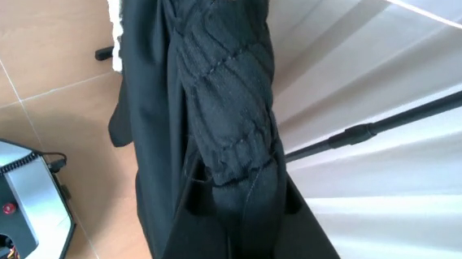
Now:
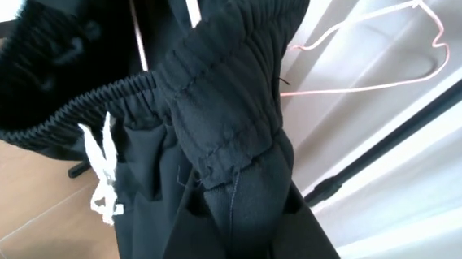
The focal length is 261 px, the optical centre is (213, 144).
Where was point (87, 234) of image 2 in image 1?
[104, 117]
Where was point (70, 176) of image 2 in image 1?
[96, 58]
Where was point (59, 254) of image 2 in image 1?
[76, 128]
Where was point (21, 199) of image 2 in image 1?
[47, 66]
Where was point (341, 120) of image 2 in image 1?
[405, 67]
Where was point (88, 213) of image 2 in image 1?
[107, 100]
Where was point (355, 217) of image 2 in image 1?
[370, 175]
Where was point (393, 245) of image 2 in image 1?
[395, 211]
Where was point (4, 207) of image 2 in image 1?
[31, 70]
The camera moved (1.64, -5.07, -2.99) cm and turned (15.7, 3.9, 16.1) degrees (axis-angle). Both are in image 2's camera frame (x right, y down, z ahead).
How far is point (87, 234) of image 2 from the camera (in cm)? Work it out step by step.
Same point in image 1: (104, 117)
Lens distortion: small
Corrected for the turn = (104, 117) rotated by (-15.7, -3.9, -16.1) degrees = (86, 225)
Parallax in y = 225 - 234 = -9 px, too small to triangulate
Estimated depth ≈ 108.9 cm
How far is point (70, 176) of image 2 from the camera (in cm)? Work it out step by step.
Same point in image 1: (96, 58)
Lens distortion: small
Corrected for the turn = (96, 58) rotated by (-15.7, -3.9, -16.1) degrees = (69, 168)
Parallax in y = 168 - 176 = -8 px, too small to triangulate
Estimated depth ≈ 120.1 cm
